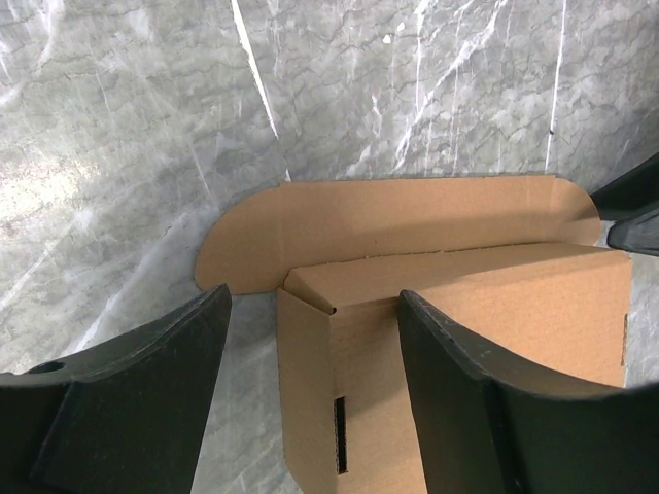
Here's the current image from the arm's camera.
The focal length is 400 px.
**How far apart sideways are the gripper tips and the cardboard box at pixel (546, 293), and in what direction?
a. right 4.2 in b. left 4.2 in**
a

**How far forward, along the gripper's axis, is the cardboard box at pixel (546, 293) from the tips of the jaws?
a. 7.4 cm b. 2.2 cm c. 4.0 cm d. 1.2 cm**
b

